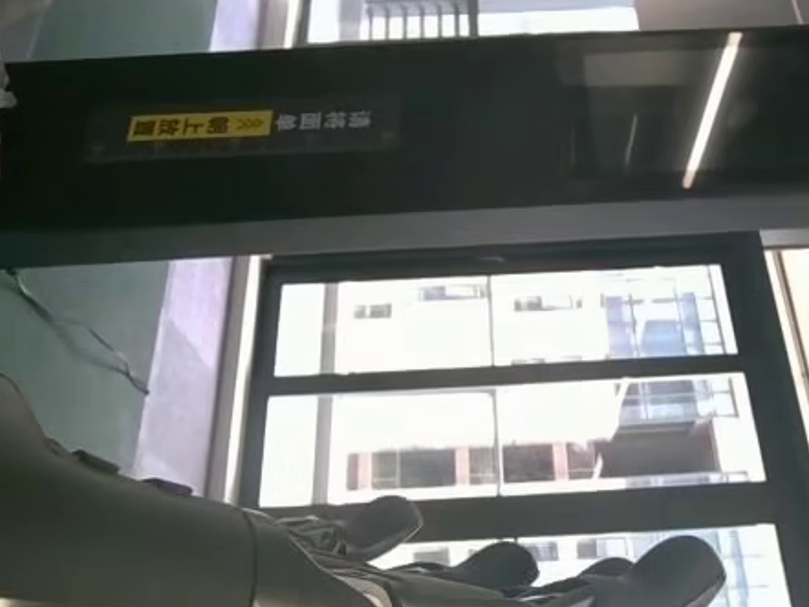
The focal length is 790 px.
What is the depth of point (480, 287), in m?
3.014
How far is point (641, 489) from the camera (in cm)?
260.4
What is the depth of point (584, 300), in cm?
296.7
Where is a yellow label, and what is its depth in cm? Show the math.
Position in the image: (248, 123)
Endpoints: (128, 129), (271, 123)
Size in pixels = √((271 - 128)² + (129 - 123)²) = 143 px
True size ≈ 8.5 cm
Distance from the camera = focal length · true size / size in pixels = 790 · 8.5 / 143 = 47.0 cm
